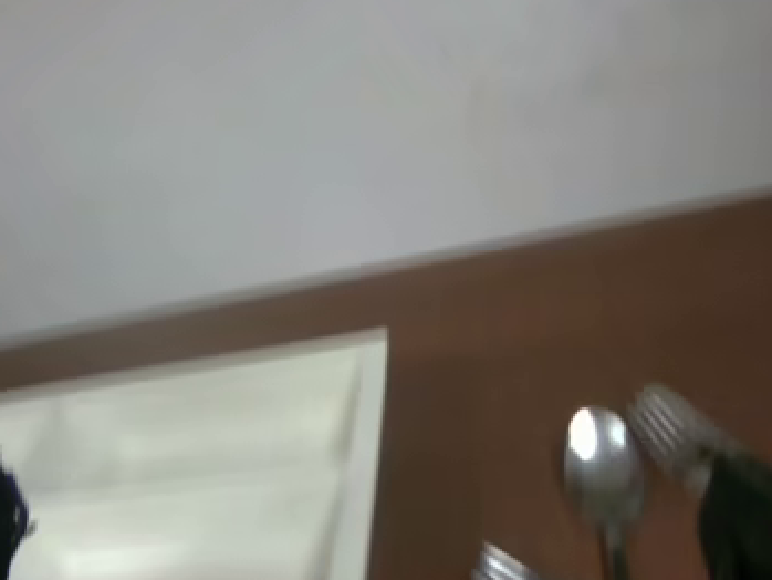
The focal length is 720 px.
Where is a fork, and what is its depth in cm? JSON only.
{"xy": [501, 570], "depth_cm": 38.9}
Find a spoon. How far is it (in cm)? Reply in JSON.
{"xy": [604, 477], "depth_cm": 41.8}
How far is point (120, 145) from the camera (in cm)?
66.3
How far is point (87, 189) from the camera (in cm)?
68.7
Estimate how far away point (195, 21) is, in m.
0.607
